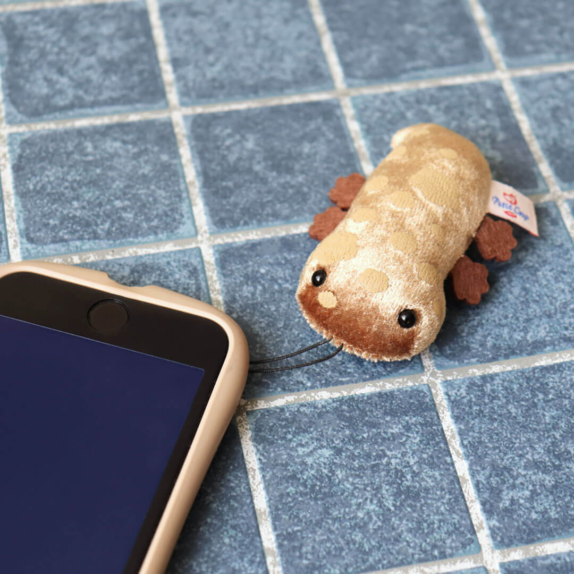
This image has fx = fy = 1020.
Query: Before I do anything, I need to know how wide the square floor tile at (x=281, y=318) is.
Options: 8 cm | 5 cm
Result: 5 cm
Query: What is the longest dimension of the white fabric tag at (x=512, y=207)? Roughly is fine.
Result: 2 cm
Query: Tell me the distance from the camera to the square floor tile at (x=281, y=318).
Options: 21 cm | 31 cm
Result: 31 cm
